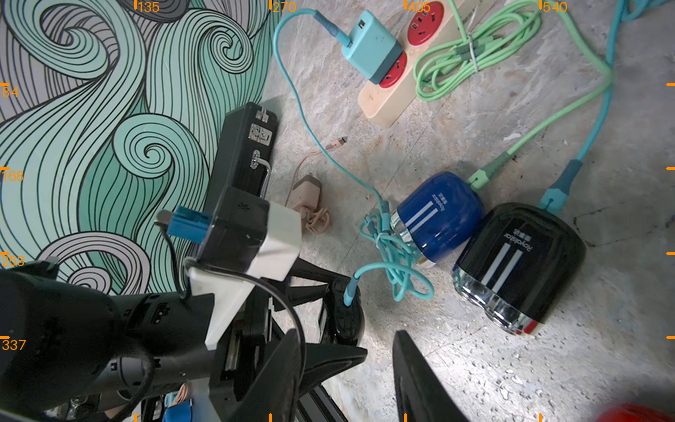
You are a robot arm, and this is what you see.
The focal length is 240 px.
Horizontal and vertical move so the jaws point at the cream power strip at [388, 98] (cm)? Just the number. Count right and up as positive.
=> +4.4, +7.3
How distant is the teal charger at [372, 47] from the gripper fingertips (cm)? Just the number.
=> 23.2
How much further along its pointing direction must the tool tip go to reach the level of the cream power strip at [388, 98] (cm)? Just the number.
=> 20.7
